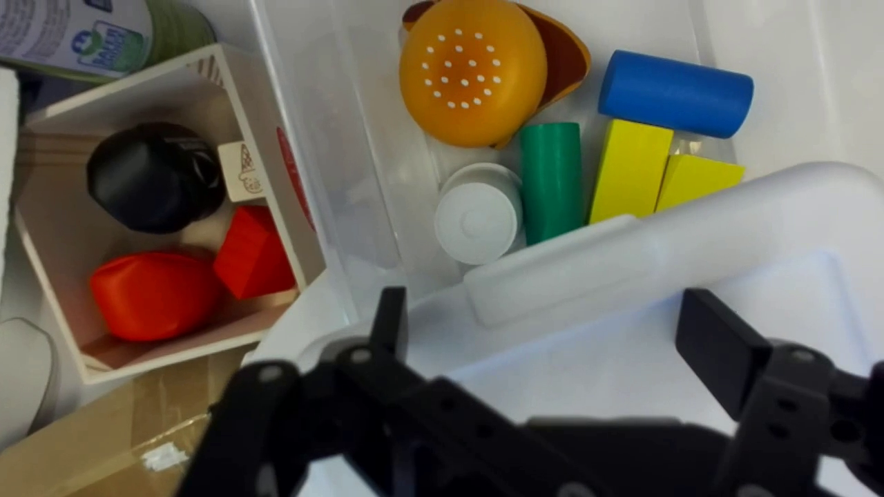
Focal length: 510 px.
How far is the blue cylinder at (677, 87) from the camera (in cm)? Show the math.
Actual size: about 2.9 cm
Edges: (669, 128), (683, 62)
Size in the image = sqrt((683 - 669)^2 + (128 - 62)^2) = 67 px
Depth = focal length * actual size / size in the image = 510 * 2.9 / 67 = 22.1 cm
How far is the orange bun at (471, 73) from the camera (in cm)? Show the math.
Actual size: about 6.9 cm
Edges: (399, 73), (546, 73)
Size in the image = 546 - 399 = 147 px
Depth = focal length * actual size / size in the image = 510 * 6.9 / 147 = 23.9 cm
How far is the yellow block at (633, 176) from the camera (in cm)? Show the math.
Actual size: about 3.0 cm
Edges: (599, 169), (660, 183)
Size in the image = sqrt((660 - 599)^2 + (183 - 169)^2) = 63 px
Depth = focal length * actual size / size in the image = 510 * 3.0 / 63 = 24.3 cm
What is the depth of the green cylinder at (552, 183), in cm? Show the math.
Actual size: about 2.8 cm
Edges: (523, 184), (582, 182)
Size in the image = sqrt((582 - 523)^2 + (184 - 182)^2) = 59 px
Depth = focal length * actual size / size in the image = 510 * 2.8 / 59 = 24.2 cm
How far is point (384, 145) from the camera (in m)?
0.241
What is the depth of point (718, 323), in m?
0.136
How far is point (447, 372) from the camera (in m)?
0.164
